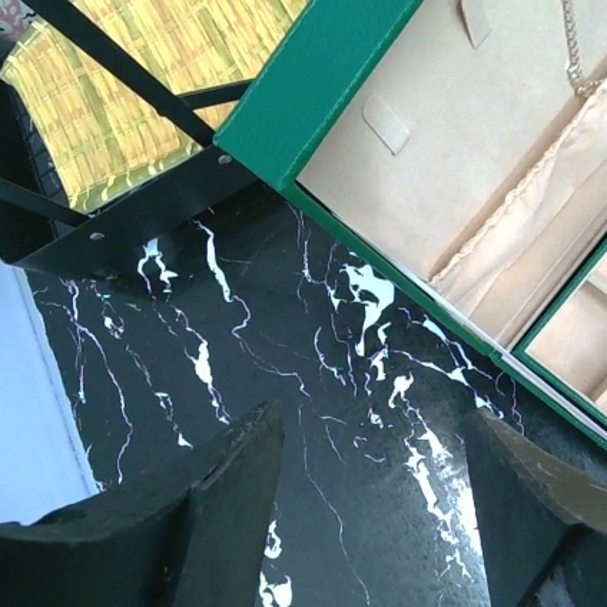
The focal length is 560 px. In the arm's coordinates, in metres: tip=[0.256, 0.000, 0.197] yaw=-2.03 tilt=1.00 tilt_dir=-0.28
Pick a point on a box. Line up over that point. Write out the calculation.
Box: at (428, 128)
Where the gripper would land: (459, 417)
Gap right in the image ≈ 0.010 m (as if seen from straight overhead; perspective puts the point's pixel left of the landing spot)
Gap up in the image ≈ 0.097 m
Image right, in the arm's axes = (cos(yaw), sin(yaw)) = (cos(-2.03), sin(-2.03)) = (-0.443, -0.896)
Image up, in the arm's axes = (-sin(yaw), cos(yaw)) = (0.896, -0.443)
Move = gap right · image right + gap up · image up = 0.010 · (-0.443, -0.896) + 0.097 · (0.896, -0.443) = (0.082, -0.052) m
Goal = tip + move = (0.256, 0.000) + (0.082, -0.052) = (0.338, -0.052) m
Distance to move = √(0.082² + (-0.052)²) = 0.097 m
Lined up before moving (within 0.02 m)? 0.097 ≥ 0.02, so no
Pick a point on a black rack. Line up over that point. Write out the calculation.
Black rack: at (63, 246)
Where the gripper would land: (459, 417)
Gap right in the image ≈ -0.230 m
Gap up in the image ≈ 0.100 m
Image right, in the arm's axes = (cos(yaw), sin(yaw)) = (cos(-2.03), sin(-2.03)) = (-0.443, -0.896)
Image up, in the arm's axes = (-sin(yaw), cos(yaw)) = (0.896, -0.443)
Move = gap right · image right + gap up · image up = -0.230 · (-0.443, -0.896) + 0.100 · (0.896, -0.443) = (0.191, 0.162) m
Goal = tip + move = (0.256, 0.000) + (0.191, 0.162) = (0.447, 0.162) m
Distance to move = √(0.191² + 0.162²) = 0.250 m
Lined up before moving (within 0.02 m)? 0.250 ≥ 0.02, so no
